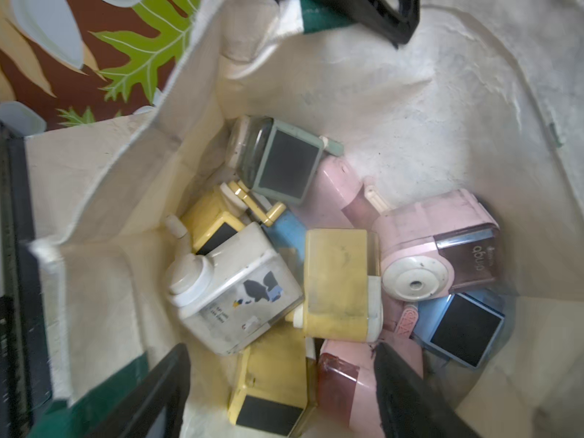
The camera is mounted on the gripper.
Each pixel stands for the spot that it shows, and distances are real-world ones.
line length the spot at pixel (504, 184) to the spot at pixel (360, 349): 15.3 cm.
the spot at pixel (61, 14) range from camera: 30.0 cm.
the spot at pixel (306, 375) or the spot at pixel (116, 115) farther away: The spot at pixel (116, 115).
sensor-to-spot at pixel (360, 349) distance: 20.8 cm.
